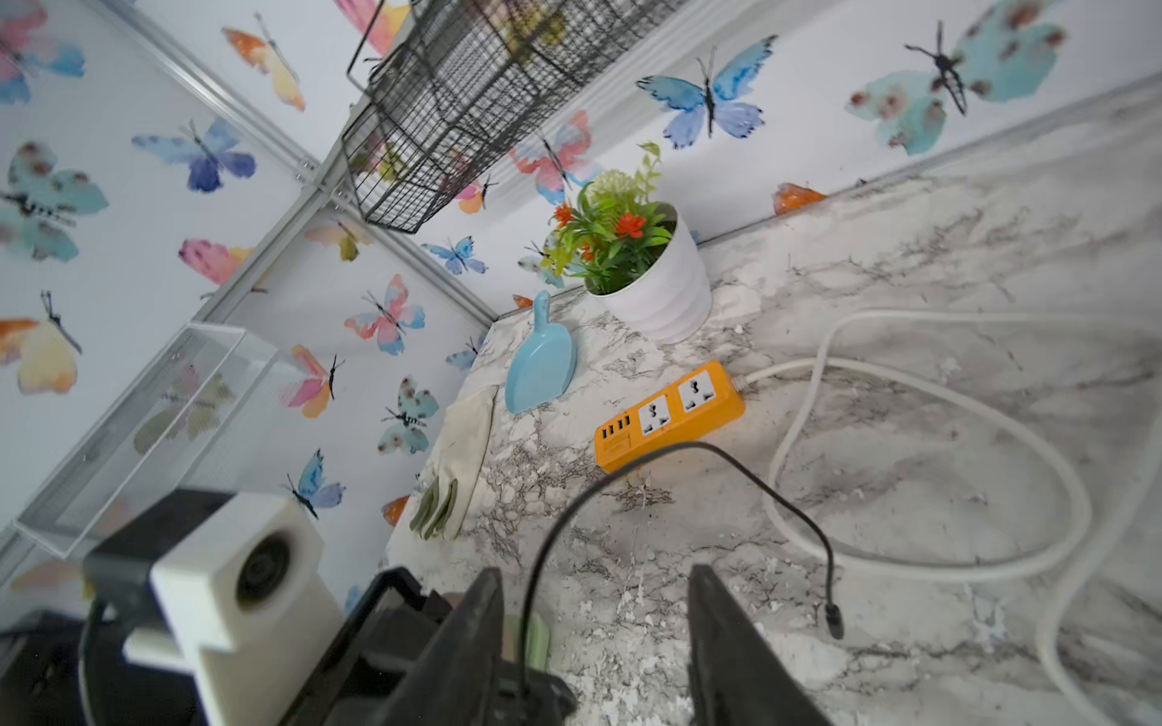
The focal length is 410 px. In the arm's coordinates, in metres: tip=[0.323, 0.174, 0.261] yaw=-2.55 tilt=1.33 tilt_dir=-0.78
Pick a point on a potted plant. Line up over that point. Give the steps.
Potted plant: at (623, 243)
Spot straight below the gripper: (857, 721)
Gap right in the picture ≈ -0.034 m
Gap up in the picture ≈ 0.331 m
Picture right, in the arm's axes = (cos(yaw), sin(yaw)) = (cos(-2.55), sin(-2.55)) = (-0.830, -0.558)
Picture up, in the arm's axes = (-sin(yaw), cos(yaw)) = (0.558, -0.830)
Move = gap right × picture right + gap up × picture up = -0.034 × (-0.830, -0.558) + 0.331 × (0.558, -0.830) = (0.213, -0.256) m
New position = tip + move = (0.323, 0.174) + (0.213, -0.256) = (0.536, -0.082) m
Distance to move = √(0.213² + (-0.256)²) = 0.333 m
Lined up already (within 0.02 m)? 0.333 ≥ 0.02, so no
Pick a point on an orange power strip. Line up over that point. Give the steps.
Orange power strip: at (696, 404)
Spot straight below the gripper: (857, 721)
Gap right in the picture ≈ -0.039 m
Gap up in the picture ≈ 0.218 m
Picture right, in the arm's axes = (cos(yaw), sin(yaw)) = (cos(-2.55), sin(-2.55)) = (-0.830, -0.558)
Picture up, in the arm's axes = (-sin(yaw), cos(yaw)) = (0.558, -0.830)
Move = gap right × picture right + gap up × picture up = -0.039 × (-0.830, -0.558) + 0.218 × (0.558, -0.830) = (0.154, -0.159) m
New position = tip + move = (0.323, 0.174) + (0.154, -0.159) = (0.477, 0.015) m
Distance to move = √(0.154² + (-0.159)²) = 0.221 m
Lined up already (within 0.02 m)? 0.221 ≥ 0.02, so no
